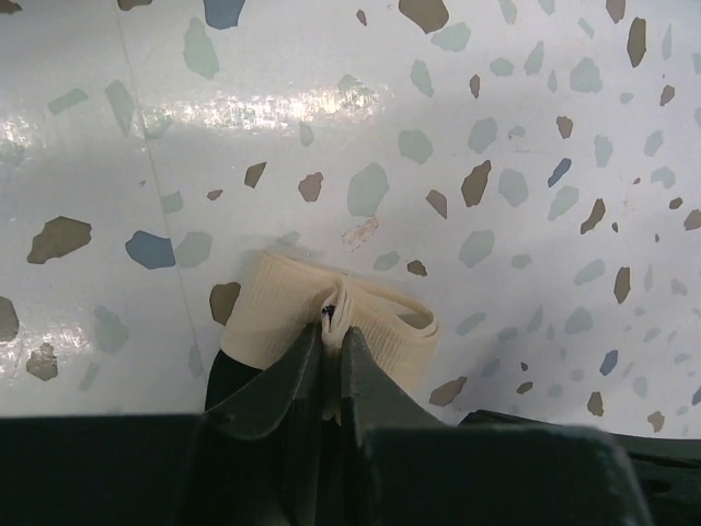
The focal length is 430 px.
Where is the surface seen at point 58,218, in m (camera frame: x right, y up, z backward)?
(-0.091, 0.015, -0.129)

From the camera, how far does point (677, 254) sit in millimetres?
241

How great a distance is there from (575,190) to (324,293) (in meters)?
0.134

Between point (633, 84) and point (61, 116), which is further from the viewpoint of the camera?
point (633, 84)

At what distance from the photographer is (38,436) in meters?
0.032

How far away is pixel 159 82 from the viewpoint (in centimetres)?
13.1

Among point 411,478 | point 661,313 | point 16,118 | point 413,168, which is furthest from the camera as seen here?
point 661,313

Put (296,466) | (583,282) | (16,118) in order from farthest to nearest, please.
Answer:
1. (583,282)
2. (16,118)
3. (296,466)

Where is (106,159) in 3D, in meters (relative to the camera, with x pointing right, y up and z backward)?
(-0.077, 0.033, -0.130)

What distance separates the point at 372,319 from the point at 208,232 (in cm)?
6.6

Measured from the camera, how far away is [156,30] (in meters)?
0.127

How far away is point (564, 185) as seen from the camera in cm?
19.9

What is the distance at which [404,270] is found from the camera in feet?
0.582

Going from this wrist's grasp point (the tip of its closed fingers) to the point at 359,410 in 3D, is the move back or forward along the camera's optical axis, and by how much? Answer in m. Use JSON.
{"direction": "back", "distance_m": 0.069}

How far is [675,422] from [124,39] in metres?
0.362

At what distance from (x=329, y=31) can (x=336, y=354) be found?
0.359ft

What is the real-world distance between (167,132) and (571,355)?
0.713 feet

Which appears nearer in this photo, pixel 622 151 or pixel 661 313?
pixel 622 151

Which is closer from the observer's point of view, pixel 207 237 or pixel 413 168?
pixel 207 237

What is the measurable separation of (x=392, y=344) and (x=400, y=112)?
0.287 feet

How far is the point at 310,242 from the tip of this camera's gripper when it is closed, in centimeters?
3.6

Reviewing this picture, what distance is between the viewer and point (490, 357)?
8.09 inches

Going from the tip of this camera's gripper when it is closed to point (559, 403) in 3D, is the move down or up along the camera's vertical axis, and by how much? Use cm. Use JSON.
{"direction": "down", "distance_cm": 5.1}

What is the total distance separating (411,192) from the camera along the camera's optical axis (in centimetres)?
17.0

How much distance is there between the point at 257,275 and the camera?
0.148 metres

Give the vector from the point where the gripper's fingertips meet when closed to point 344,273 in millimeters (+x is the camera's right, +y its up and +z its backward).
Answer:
(3, 22, -19)

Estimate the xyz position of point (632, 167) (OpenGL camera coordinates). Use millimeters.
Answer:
(139, 50, -213)
